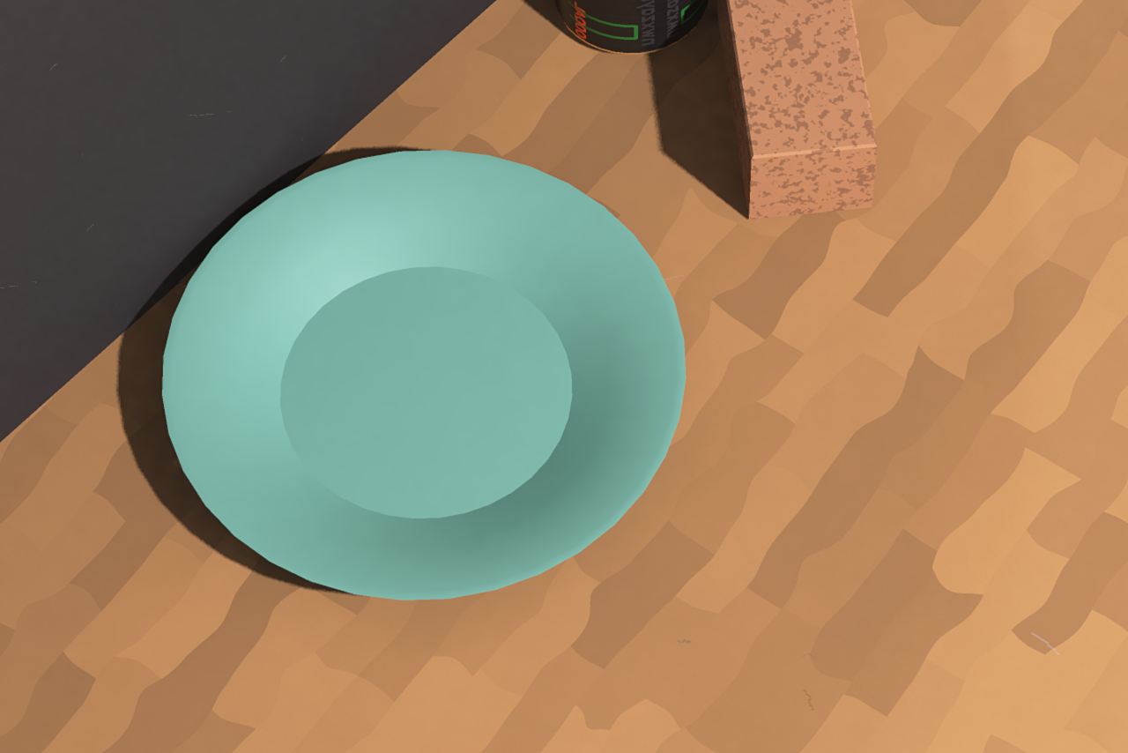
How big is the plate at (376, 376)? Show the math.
Real size ≈ 16.5 cm
Edges: (163, 383), (685, 367)
Size in pixels = √((685 - 163)² + (383 - 367)²) = 522 px
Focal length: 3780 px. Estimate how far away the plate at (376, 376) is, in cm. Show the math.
Depth = focal length · real size / size in pixels = 3780 · 16.5 / 522 = 119.5 cm
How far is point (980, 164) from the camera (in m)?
1.255
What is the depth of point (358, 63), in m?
1.243
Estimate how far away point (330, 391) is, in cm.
121.0
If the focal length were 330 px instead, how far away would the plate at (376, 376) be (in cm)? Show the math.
Depth = focal length · real size / size in pixels = 330 · 16.5 / 522 = 10.4 cm
